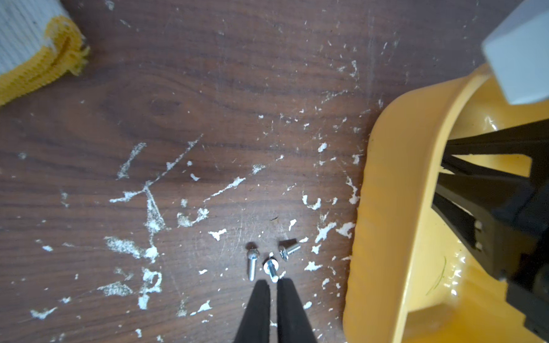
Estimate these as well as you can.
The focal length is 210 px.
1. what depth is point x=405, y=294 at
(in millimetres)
117 millimetres.
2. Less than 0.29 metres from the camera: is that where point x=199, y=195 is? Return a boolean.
True
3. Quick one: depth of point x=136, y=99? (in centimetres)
11.9 centimetres.
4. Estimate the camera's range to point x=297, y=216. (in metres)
0.163 metres.
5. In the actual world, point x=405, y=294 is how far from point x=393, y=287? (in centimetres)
0.9 centimetres.
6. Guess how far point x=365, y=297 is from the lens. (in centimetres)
15.6 centimetres.
